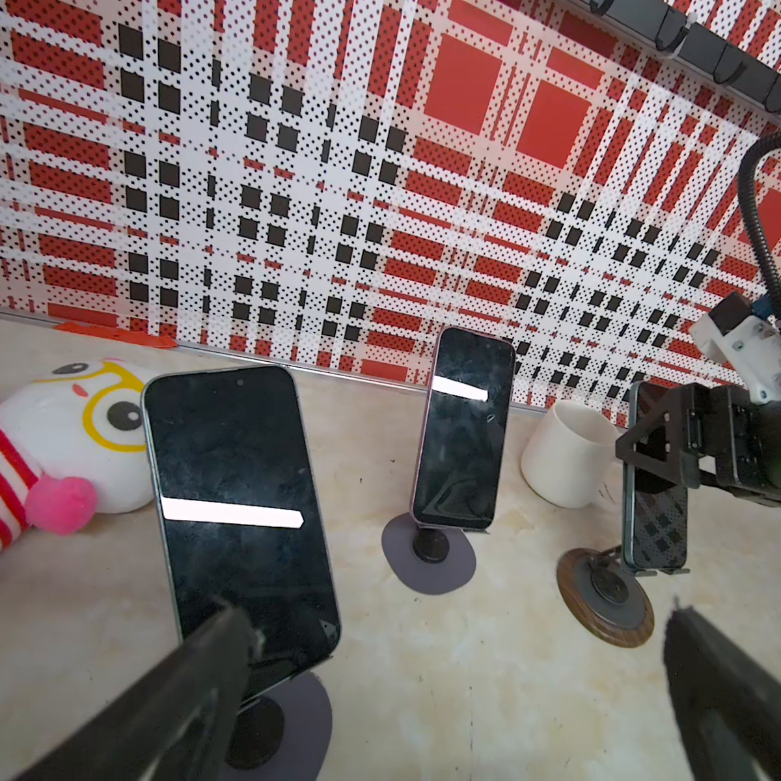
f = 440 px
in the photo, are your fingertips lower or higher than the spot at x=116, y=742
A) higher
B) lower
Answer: A
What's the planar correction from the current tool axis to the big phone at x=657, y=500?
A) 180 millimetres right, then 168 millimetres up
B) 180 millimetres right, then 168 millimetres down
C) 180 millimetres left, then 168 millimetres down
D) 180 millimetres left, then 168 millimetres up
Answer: B
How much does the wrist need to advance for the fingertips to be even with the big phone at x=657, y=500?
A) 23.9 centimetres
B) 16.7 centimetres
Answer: A
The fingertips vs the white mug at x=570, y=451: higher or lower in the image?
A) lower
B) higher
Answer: A
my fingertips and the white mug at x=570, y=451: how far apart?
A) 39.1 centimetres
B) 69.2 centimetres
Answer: A
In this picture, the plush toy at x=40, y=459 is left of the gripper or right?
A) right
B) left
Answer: B
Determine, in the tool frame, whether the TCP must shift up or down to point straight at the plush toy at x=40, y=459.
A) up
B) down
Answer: B
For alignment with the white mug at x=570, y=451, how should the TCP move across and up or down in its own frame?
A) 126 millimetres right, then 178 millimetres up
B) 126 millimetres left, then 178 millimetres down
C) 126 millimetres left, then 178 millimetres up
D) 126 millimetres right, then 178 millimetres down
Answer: D
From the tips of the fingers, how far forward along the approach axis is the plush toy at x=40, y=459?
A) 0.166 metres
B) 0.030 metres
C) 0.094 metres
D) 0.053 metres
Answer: A
